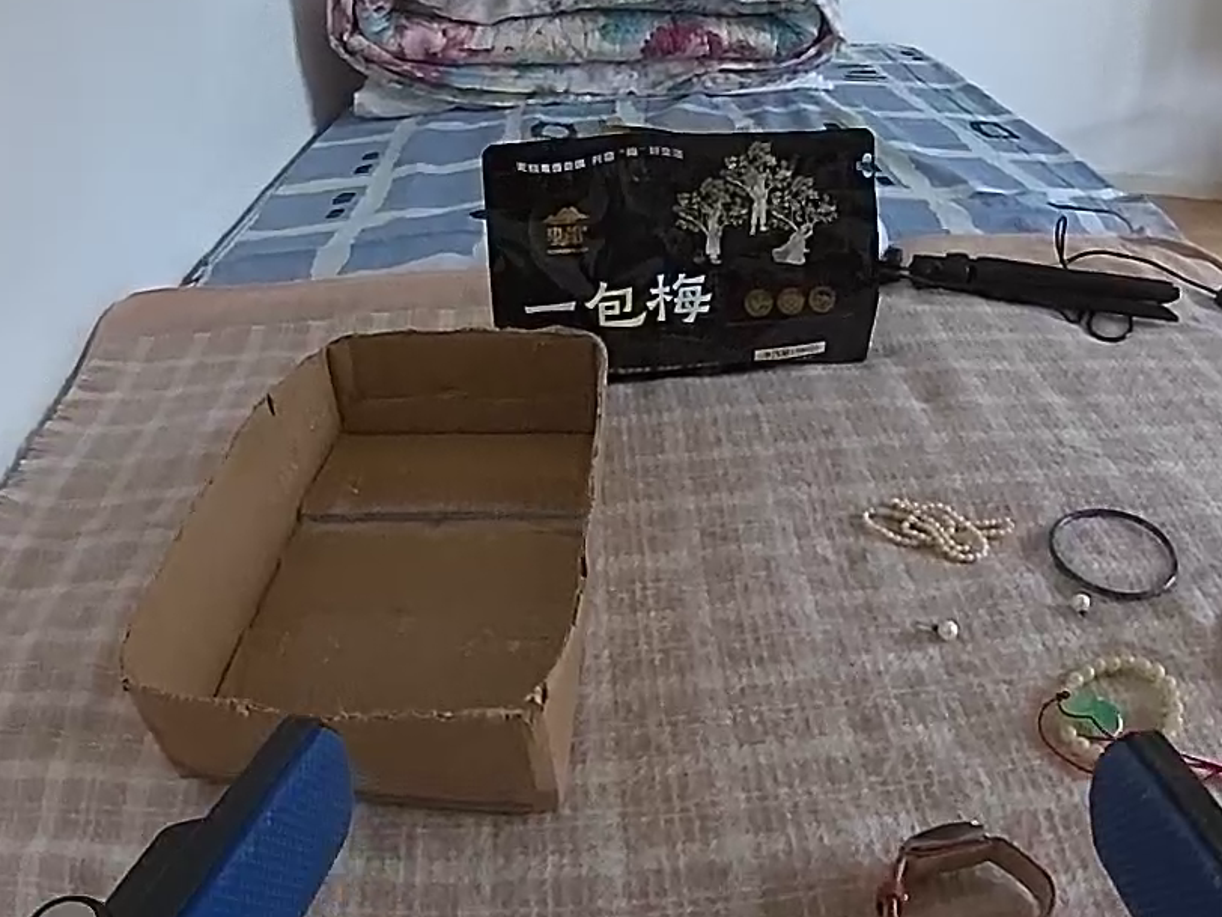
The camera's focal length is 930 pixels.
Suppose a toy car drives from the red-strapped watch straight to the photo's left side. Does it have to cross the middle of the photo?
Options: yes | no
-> yes
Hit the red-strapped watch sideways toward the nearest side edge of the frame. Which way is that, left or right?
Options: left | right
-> right
